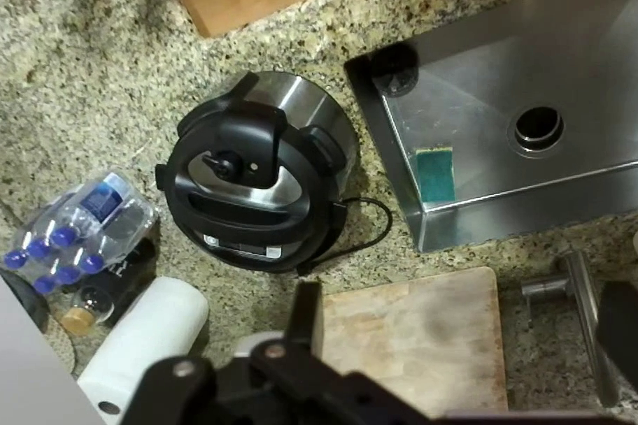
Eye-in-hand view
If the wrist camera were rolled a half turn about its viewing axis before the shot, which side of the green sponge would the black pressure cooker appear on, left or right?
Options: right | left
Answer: right
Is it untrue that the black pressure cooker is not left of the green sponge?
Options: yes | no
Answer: yes
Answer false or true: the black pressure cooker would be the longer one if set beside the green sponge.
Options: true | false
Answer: true
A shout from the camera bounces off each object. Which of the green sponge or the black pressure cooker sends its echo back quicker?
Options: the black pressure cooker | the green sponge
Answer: the black pressure cooker
